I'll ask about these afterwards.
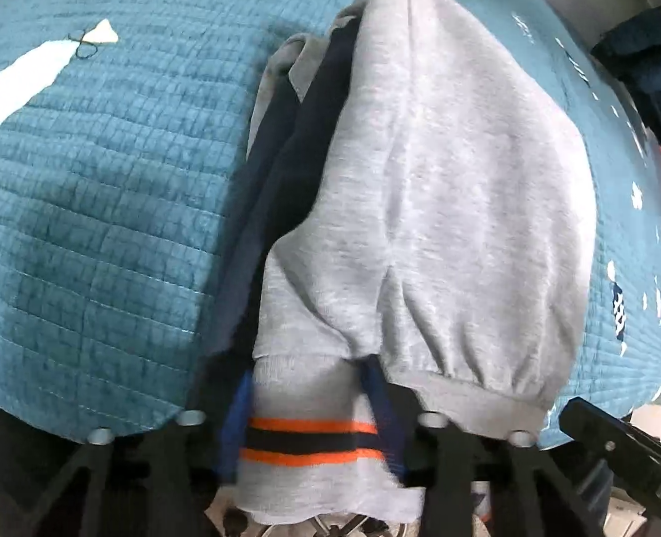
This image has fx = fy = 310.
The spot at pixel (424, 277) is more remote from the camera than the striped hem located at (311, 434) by 3.0 centimeters.
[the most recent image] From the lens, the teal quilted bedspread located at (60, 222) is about 11.4 centimeters away.
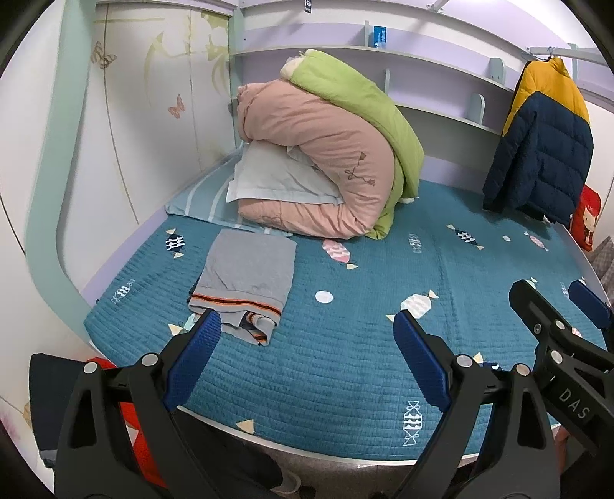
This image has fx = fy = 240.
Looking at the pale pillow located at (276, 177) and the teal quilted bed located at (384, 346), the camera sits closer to the teal quilted bed.
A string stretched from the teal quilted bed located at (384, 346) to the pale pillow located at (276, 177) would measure 54.3 centimeters.
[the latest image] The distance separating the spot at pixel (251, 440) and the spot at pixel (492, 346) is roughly 59.2 centimeters.
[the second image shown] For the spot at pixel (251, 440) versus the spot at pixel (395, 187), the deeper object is the spot at pixel (395, 187).
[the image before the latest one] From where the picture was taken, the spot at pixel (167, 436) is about 6.0 centimeters away.
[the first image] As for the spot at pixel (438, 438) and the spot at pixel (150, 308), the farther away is the spot at pixel (150, 308).
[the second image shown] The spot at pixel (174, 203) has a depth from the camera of 76.6 centimeters.
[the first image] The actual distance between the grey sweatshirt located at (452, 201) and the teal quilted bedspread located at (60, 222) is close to 19.9 centimeters.
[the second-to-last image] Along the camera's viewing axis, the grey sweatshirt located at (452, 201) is 13.4 centimeters out.
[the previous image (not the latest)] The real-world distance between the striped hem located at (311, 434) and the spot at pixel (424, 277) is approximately 8.1 centimeters.
